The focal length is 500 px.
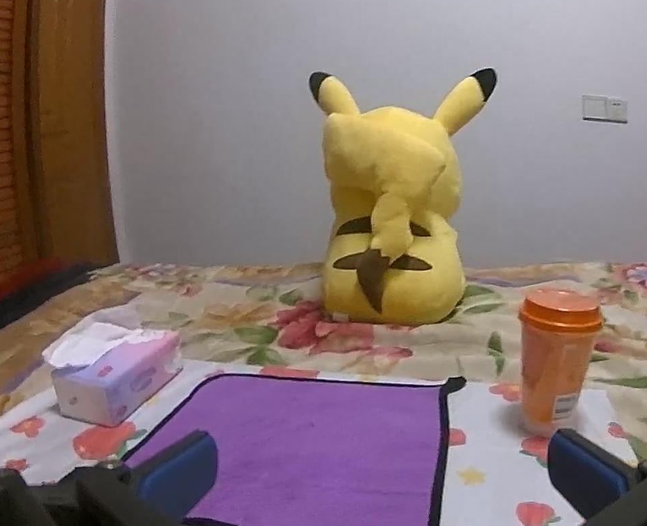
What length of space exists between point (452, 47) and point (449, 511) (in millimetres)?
1558

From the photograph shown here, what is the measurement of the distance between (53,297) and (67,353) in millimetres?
456

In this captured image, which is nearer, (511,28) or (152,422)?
(152,422)

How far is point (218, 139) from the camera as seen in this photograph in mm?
1829

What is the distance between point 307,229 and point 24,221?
105.9 centimetres

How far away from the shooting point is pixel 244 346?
0.732 meters

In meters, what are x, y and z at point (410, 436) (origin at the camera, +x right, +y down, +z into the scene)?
(0.078, 0.158, 0.434)

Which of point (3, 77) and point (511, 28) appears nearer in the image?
point (3, 77)

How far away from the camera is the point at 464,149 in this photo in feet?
5.310

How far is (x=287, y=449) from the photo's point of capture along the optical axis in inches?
16.77

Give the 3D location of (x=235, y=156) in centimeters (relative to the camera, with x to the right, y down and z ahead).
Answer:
(-33.2, -39.9, 182.8)

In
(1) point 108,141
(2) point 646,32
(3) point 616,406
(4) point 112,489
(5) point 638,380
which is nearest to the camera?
(4) point 112,489

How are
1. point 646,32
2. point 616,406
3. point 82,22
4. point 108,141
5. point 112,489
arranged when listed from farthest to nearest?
point 108,141 > point 82,22 > point 646,32 > point 616,406 > point 112,489

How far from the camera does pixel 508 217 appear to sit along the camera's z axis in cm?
163.4

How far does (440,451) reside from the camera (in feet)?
1.339

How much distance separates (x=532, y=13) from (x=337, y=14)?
665mm

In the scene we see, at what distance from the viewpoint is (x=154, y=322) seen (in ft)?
2.756

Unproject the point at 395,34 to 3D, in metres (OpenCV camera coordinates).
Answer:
(0.226, -0.790, 1.586)

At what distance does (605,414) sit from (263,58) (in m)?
1.643

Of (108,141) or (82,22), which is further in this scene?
(108,141)

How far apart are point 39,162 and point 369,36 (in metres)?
1.145

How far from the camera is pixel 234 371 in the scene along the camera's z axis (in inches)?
23.41

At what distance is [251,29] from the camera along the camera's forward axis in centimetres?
170.2
